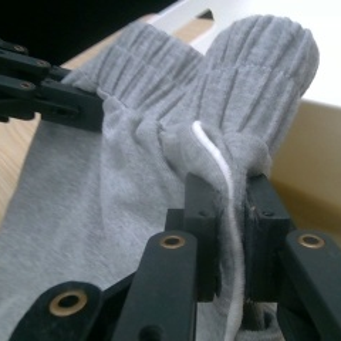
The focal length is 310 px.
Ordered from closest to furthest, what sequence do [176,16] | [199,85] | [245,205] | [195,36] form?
1. [245,205]
2. [199,85]
3. [176,16]
4. [195,36]

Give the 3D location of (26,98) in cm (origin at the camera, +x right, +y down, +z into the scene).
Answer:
(-7.9, -4.0, 17.6)

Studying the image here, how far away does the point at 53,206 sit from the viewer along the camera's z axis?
0.702 ft

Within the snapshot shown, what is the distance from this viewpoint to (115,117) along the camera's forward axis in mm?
182

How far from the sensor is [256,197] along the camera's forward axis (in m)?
0.085

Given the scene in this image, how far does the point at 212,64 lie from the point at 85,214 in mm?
118

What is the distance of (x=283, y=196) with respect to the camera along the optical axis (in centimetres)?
22.6

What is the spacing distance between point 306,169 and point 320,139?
35 millimetres

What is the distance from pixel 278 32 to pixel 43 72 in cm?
15.0

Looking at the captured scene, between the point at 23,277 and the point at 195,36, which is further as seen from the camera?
the point at 195,36

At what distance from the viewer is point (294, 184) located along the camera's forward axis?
218 mm

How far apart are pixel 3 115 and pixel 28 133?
0.846 ft

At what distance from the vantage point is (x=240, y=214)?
89 millimetres

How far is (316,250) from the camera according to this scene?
6.8 cm

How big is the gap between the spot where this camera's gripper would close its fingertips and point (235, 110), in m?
0.032

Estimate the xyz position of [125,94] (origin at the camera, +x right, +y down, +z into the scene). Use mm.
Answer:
(-26, -45, 185)

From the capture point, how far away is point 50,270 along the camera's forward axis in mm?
200

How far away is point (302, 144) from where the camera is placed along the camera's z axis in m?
0.183

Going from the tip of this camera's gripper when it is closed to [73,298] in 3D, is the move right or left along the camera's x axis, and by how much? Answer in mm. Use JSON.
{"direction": "left", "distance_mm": 37}

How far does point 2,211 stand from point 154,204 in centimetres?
23.7

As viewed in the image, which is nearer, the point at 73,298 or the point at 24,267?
the point at 73,298

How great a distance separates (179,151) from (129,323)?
84 mm

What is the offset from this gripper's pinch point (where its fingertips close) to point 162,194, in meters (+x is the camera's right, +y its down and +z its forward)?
(-0.021, 0.005, 0.037)

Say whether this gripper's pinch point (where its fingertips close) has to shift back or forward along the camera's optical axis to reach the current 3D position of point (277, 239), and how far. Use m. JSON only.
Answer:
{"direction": "back", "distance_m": 0.034}

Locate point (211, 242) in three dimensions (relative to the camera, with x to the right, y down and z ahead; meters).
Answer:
(0.011, 0.019, 0.080)

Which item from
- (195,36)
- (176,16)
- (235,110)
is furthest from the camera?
(195,36)

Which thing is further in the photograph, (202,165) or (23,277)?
(23,277)
